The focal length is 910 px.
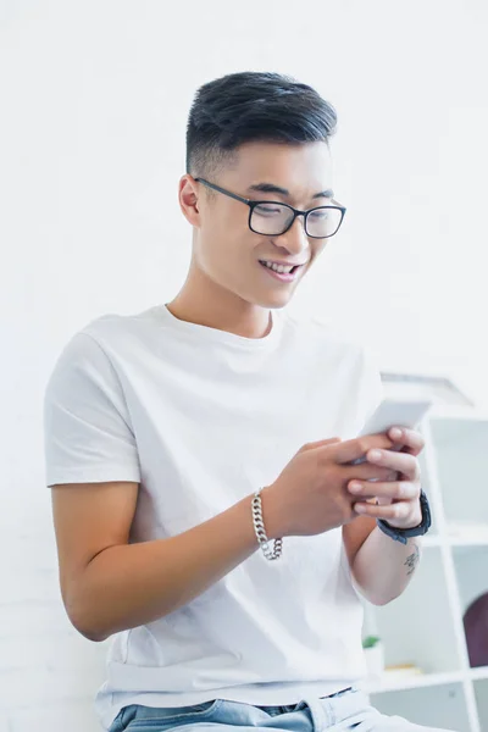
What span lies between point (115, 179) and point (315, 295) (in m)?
0.64

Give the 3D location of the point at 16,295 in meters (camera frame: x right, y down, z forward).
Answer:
(-0.51, -0.16, 2.03)

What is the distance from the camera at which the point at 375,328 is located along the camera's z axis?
8.52ft

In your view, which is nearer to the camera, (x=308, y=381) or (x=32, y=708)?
(x=308, y=381)

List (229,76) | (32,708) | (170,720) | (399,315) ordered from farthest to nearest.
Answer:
1. (399,315)
2. (32,708)
3. (229,76)
4. (170,720)

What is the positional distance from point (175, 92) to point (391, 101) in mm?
776

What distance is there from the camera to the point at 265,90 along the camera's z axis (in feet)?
4.23

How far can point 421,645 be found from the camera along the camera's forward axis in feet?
7.04

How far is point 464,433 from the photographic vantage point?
238 cm

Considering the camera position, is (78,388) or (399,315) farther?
(399,315)

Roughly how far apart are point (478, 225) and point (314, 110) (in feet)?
5.62

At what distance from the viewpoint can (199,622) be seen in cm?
116

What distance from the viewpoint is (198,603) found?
117 centimetres

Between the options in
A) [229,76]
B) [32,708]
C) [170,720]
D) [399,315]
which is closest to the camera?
[170,720]

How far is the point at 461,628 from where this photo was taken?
2047mm

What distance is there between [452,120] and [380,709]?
5.91 ft

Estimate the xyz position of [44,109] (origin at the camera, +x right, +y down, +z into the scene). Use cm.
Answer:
(-48, -61, 216)

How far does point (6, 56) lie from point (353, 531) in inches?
57.0

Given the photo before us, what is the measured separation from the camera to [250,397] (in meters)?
1.30

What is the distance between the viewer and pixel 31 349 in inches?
79.9

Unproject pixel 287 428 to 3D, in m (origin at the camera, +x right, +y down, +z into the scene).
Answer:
(0.06, 0.09, 1.30)

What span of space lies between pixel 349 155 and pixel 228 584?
182cm

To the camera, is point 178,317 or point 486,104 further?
point 486,104
